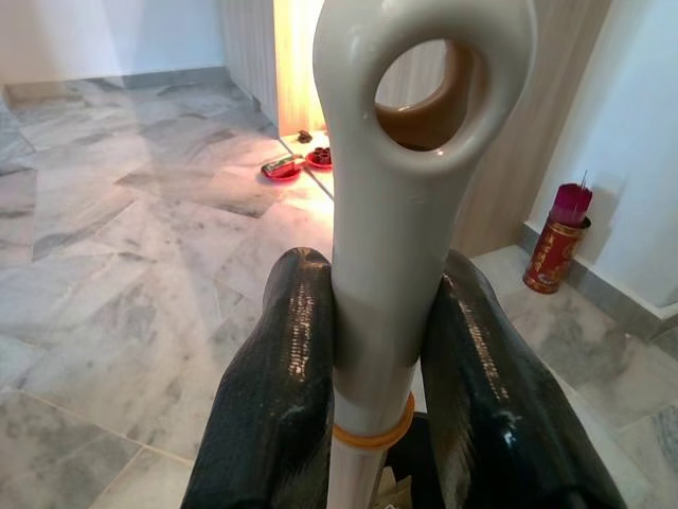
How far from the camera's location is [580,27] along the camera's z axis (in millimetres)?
951

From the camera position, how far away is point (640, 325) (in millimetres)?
1076

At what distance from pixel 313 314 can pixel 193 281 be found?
1158 millimetres

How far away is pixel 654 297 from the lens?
1.04 m

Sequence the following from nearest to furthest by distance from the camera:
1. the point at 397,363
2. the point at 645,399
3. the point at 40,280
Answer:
1. the point at 397,363
2. the point at 645,399
3. the point at 40,280

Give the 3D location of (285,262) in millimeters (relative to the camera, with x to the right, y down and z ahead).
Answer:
(-12, 2, 92)

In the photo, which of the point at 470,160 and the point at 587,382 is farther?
the point at 587,382

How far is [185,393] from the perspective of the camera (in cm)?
90.3

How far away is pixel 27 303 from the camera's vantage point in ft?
3.50

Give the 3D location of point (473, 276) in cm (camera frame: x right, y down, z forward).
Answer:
(2.6, 0.4, 8.7)

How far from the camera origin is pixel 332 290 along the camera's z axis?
81 mm

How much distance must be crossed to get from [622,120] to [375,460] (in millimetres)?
1145

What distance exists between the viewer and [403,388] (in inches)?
3.91

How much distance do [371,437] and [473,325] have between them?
5.1 cm

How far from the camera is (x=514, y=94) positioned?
6.1cm

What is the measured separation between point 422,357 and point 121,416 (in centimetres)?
94.5

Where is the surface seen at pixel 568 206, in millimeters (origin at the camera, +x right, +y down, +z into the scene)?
(544, -115, 1047)

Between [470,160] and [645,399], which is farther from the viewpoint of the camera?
[645,399]

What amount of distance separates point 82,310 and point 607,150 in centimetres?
134.0

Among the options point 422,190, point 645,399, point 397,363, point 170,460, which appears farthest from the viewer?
point 645,399

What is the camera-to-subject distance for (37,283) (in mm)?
1121

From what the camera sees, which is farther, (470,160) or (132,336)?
(132,336)

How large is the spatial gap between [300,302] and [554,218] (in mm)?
1145
